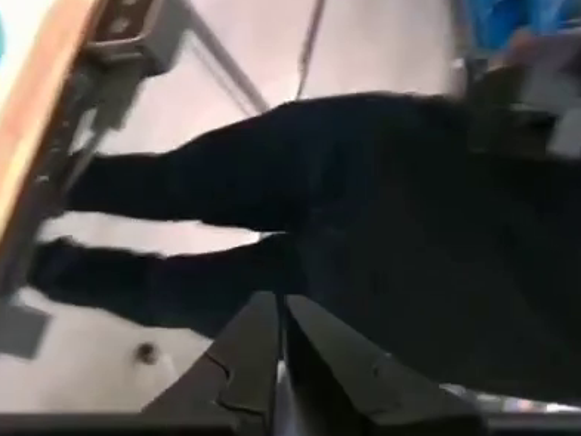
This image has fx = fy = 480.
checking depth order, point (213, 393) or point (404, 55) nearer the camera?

Point (213, 393) is closest.

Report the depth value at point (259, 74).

Close to 197.2 cm.

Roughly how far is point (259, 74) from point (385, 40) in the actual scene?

167.4 cm or so.

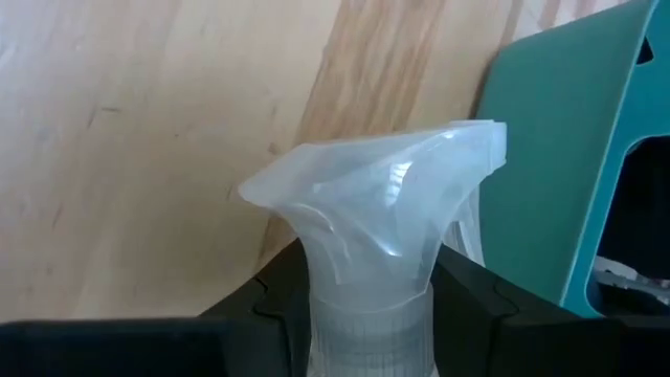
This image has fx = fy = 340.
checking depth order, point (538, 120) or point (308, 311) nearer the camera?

Point (308, 311) is closest.

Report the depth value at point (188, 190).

Close to 9.5 cm.

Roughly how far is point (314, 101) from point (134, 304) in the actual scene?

8.1 cm or so.

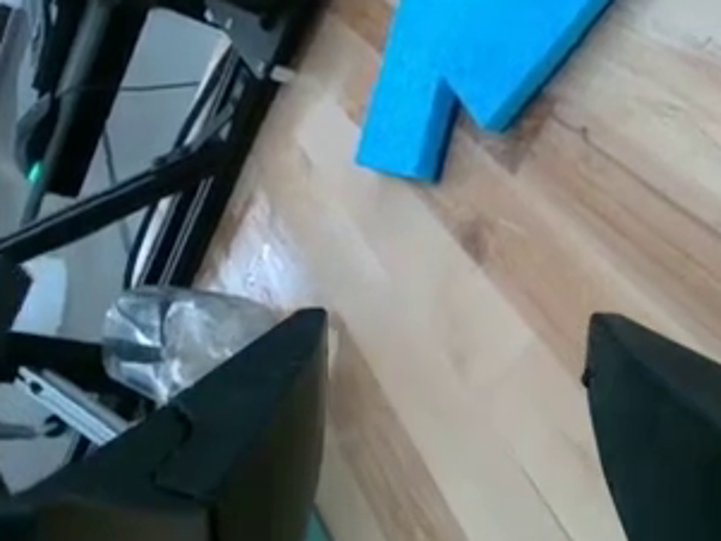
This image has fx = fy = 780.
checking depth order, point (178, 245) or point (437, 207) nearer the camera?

Point (437, 207) is closest.

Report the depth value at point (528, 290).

Close to 33.2 cm.

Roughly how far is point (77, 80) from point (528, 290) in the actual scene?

84.2 cm or so.

